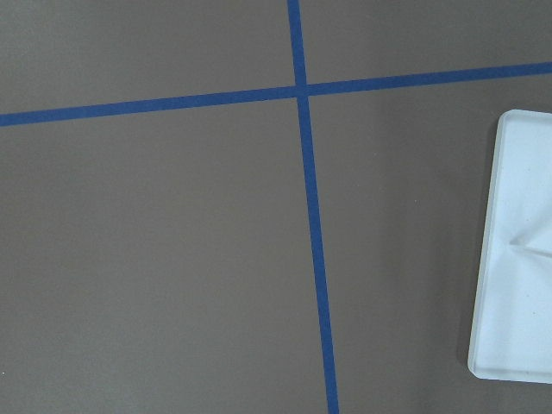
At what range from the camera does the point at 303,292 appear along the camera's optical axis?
0.360m

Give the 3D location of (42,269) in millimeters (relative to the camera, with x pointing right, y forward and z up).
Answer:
(-204, 350, -53)

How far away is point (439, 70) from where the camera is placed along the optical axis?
0.352 meters

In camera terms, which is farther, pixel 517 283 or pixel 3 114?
pixel 517 283

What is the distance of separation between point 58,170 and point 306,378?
0.286m

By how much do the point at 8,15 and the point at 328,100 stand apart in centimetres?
28.0

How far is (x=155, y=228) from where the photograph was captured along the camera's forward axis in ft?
1.154

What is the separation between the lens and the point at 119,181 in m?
0.348

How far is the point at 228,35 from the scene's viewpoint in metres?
0.343

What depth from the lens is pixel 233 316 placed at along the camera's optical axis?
1.177ft

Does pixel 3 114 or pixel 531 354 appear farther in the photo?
pixel 531 354

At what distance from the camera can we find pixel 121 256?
13.86 inches

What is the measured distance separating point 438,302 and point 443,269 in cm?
3.0

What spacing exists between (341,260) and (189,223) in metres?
0.138

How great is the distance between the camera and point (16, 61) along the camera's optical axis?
1.110ft

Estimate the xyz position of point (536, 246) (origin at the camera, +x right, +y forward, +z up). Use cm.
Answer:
(23.5, 36.2, -3.3)

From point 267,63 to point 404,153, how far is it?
143 mm

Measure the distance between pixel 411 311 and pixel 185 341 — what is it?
20.5cm

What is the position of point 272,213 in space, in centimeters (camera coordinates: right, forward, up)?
(-0.4, 35.4, -0.4)

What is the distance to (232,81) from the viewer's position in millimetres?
346
